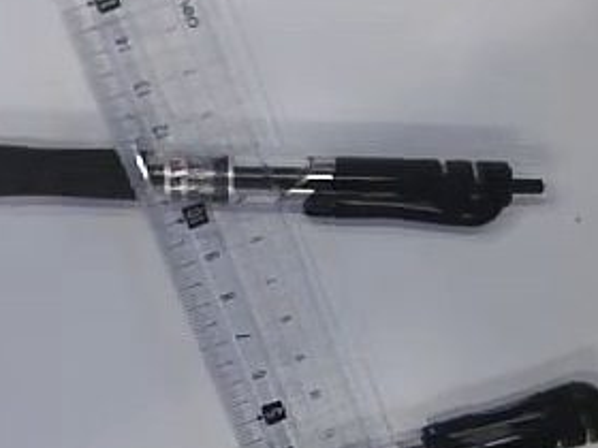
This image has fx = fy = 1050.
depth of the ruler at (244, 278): 25.0cm
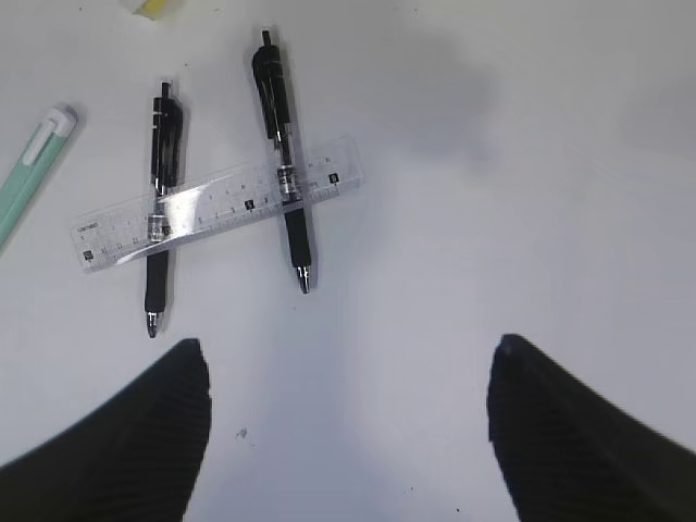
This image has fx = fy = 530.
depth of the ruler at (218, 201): 30.3cm
